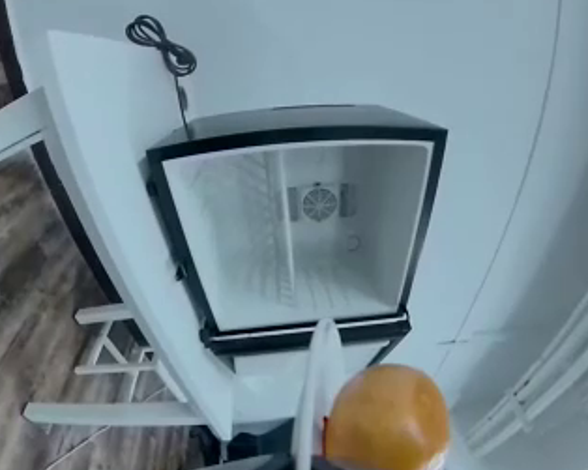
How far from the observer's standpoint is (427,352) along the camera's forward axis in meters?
1.803

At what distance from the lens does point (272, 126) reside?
0.439 meters

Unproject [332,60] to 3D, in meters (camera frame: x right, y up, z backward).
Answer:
(0.122, 0.593, -0.936)

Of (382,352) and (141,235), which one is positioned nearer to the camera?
(141,235)

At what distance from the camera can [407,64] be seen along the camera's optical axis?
954mm

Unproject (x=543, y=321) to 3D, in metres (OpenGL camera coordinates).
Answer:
(1.998, -0.553, -1.731)

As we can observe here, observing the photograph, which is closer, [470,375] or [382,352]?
[382,352]

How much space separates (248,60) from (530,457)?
3807 mm

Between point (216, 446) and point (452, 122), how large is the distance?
2876 millimetres

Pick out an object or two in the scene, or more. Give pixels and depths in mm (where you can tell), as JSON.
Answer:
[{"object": "plate", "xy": [317, 384]}, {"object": "empty white fridge", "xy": [293, 223]}, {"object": "food", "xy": [384, 420], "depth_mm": 111}]

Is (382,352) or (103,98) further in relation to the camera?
(382,352)

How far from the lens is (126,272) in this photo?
1.189 ft

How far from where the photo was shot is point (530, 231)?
1334 mm

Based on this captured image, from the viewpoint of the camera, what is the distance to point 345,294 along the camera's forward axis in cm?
65.8

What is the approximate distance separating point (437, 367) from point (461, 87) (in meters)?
1.929

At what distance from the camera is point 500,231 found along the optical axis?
132.5 cm

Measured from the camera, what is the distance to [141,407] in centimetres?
64.0

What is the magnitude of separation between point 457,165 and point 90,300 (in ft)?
5.731
